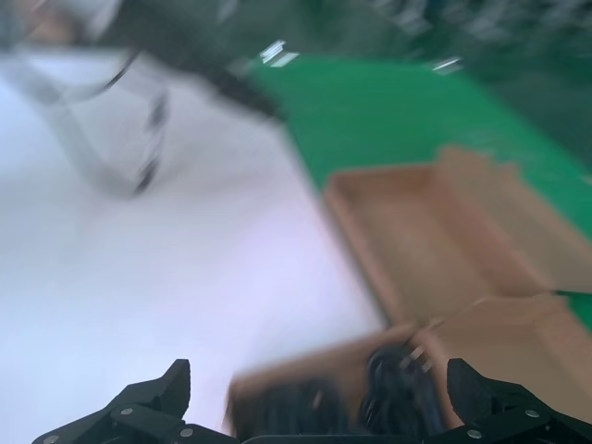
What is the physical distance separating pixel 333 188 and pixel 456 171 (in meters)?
0.219

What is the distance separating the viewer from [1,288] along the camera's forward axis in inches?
14.08

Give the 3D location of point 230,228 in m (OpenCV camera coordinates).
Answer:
(-0.087, 0.005, 0.471)

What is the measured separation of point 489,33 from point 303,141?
14.232ft

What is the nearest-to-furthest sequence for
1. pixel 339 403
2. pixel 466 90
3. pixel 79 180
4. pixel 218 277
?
1. pixel 339 403
2. pixel 218 277
3. pixel 79 180
4. pixel 466 90

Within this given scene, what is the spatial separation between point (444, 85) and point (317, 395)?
0.899 meters

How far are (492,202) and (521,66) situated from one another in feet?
12.155

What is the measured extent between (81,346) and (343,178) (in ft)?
1.194

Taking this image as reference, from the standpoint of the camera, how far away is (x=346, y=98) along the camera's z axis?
80.0 cm

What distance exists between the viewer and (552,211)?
599mm

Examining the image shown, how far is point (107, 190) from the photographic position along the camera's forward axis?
0.482m

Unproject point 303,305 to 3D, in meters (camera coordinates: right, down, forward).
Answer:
(0.007, 0.090, 0.402)

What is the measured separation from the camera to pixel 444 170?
55.5 centimetres

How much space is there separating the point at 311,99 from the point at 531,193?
0.460 meters

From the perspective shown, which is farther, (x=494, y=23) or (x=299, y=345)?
(x=494, y=23)

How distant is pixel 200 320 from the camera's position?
368 millimetres

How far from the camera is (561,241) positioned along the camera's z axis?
0.548 m

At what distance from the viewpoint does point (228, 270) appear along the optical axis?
0.419 meters

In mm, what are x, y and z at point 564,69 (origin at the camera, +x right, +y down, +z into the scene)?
(2571, -1487, 3452)

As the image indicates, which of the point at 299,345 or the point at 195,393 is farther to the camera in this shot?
the point at 299,345

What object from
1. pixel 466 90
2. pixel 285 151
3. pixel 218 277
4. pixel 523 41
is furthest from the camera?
pixel 523 41

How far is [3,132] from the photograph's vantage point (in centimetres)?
51.5
